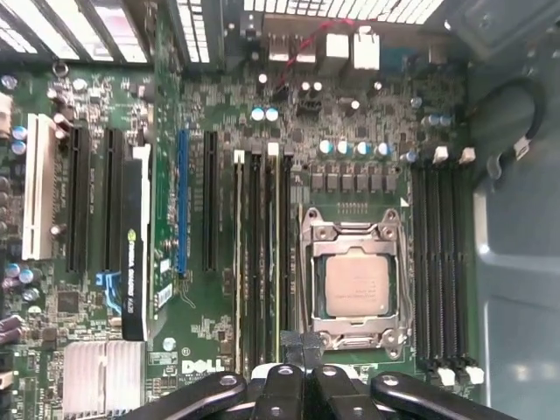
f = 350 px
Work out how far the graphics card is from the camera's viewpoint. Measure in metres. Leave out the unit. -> 0.153
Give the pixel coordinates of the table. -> Table not visible.
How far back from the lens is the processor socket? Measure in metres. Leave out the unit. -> 0.228
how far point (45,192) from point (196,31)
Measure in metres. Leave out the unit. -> 0.129
